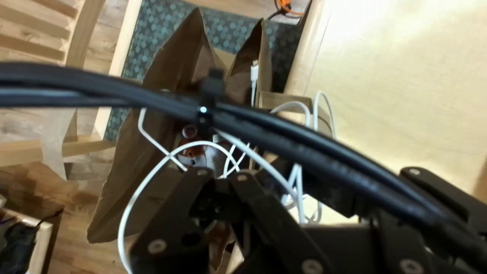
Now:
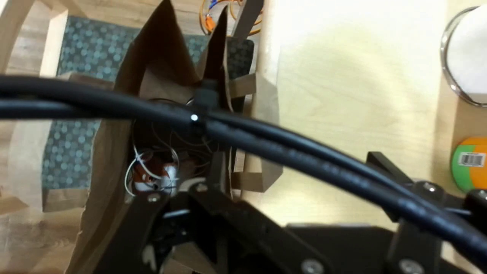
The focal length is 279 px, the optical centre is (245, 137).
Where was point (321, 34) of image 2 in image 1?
[365, 51]
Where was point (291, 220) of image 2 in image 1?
hidden
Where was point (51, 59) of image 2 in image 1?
[128, 29]
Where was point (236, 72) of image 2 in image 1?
[289, 62]
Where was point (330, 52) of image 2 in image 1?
[371, 72]
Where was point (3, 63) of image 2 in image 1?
[89, 31]
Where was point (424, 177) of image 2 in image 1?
hidden
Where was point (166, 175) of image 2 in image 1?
[202, 153]
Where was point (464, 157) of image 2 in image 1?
out of view
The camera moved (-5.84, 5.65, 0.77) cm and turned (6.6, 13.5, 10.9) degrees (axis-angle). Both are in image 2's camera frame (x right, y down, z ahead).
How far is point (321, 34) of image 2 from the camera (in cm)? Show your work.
In image 1: (365, 51)
Lens distortion: small
With the camera's turn undone = (365, 51) rotated by (-6.6, -13.5, -10.9) degrees = (278, 76)
Parallax in x = 278 - 321 = -43 px
Pixels from centre = 278 - 245 = 33 px
Depth = (focal length · move right - pixels from centre · move ahead) / parallax = (279 · (-5.84) - 33 · 0.77) / (-43) = (-1629.36 - 25.41) / (-43) = -1654.77 / (-43) = 38.5 cm
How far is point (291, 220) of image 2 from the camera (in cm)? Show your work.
In image 1: hidden, so can't triangulate
Estimated depth ≈ 36.6 cm
